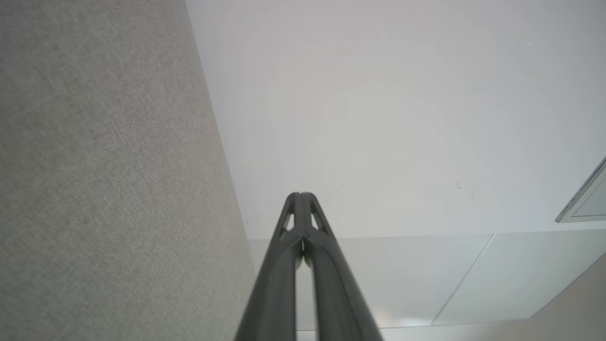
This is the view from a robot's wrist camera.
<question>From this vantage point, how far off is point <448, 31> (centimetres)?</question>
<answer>40.5 centimetres.</answer>
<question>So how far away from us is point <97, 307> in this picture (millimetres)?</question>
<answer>144 millimetres.</answer>
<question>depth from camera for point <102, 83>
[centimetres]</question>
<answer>15.2 centimetres.</answer>
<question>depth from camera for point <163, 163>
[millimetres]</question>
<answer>212 millimetres.</answer>
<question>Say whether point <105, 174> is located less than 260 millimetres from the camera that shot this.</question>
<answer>Yes.</answer>
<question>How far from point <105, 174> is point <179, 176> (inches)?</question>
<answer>3.4 inches.</answer>
